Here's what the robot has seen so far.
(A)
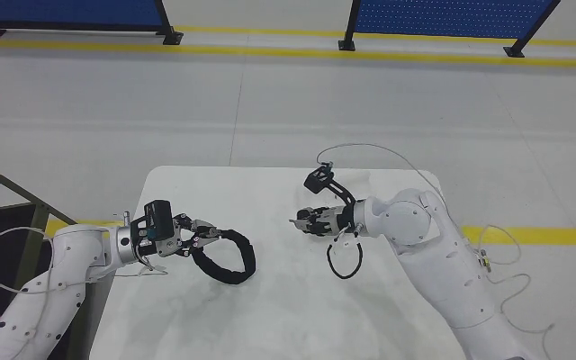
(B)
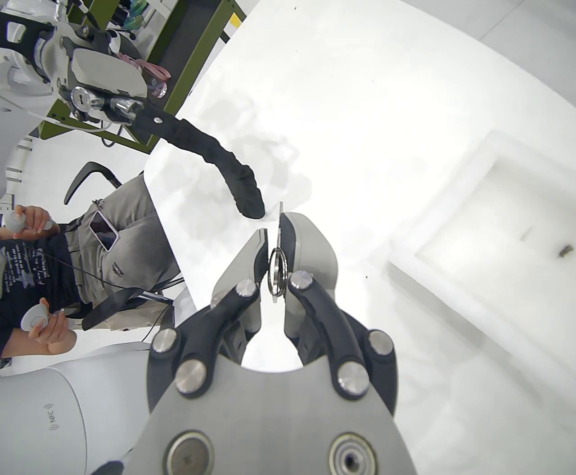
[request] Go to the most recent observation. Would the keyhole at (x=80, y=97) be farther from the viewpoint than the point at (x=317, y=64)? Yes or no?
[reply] No
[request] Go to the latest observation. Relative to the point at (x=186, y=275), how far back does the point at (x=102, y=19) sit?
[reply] 0.081 metres
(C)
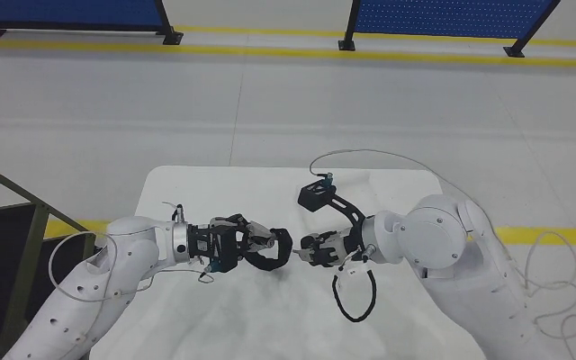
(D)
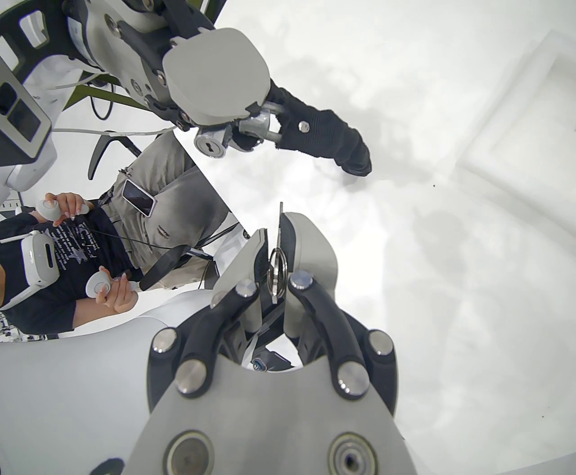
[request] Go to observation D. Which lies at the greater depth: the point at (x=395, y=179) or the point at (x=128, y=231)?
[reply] The point at (x=128, y=231)
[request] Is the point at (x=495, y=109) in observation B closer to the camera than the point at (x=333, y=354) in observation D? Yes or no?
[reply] No
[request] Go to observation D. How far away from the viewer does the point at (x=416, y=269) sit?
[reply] 0.322 metres
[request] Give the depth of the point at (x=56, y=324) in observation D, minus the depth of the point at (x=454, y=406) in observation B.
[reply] 0.373 metres
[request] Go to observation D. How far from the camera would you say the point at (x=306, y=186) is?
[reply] 0.397 metres
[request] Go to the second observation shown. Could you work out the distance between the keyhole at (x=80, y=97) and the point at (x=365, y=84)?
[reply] 0.333 metres
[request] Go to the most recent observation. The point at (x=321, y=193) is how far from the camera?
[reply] 0.384 metres
